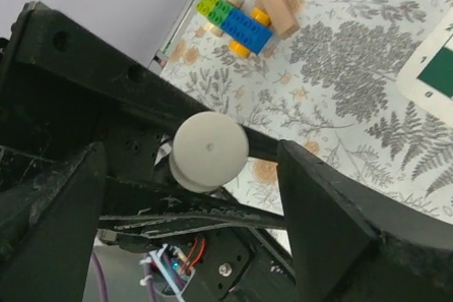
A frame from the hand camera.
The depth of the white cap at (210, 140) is 14cm.
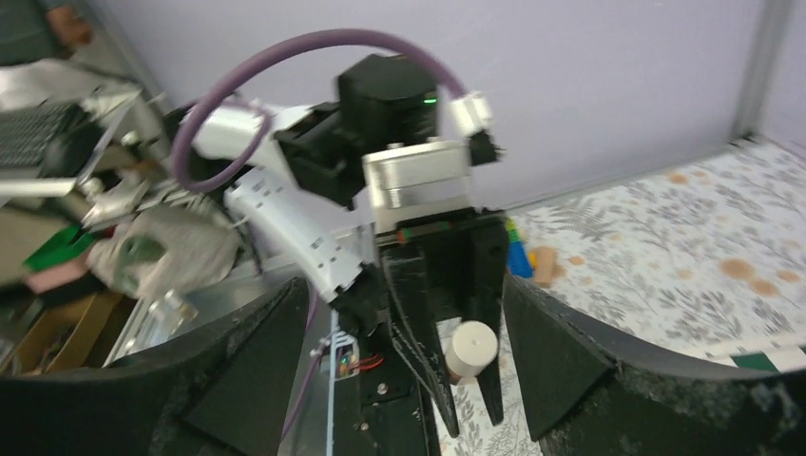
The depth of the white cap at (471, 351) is 21cm.
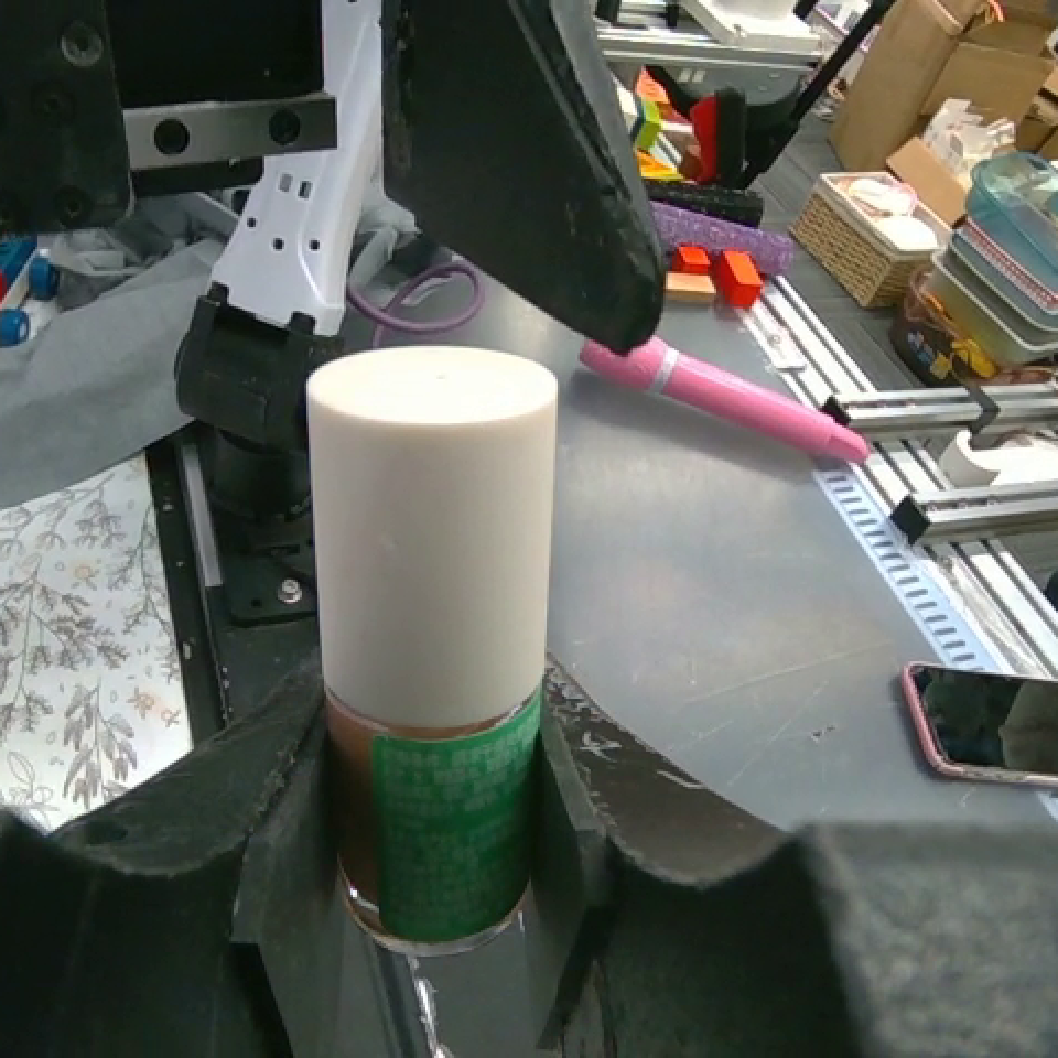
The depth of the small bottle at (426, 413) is 8cm.
